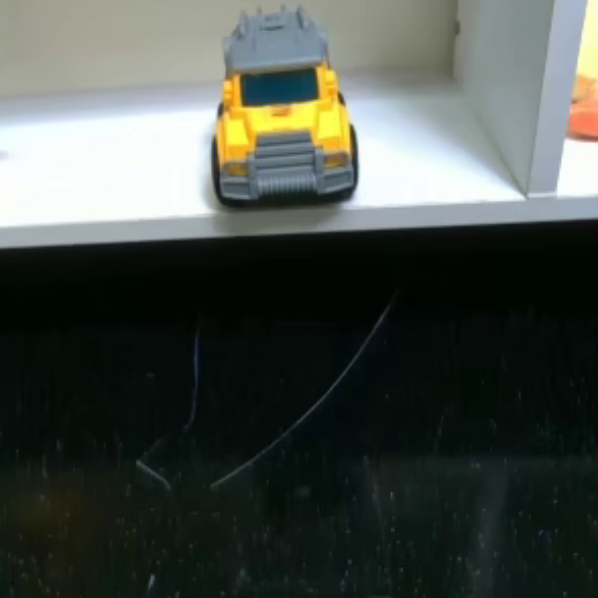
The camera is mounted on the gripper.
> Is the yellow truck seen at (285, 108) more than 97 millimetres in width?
no
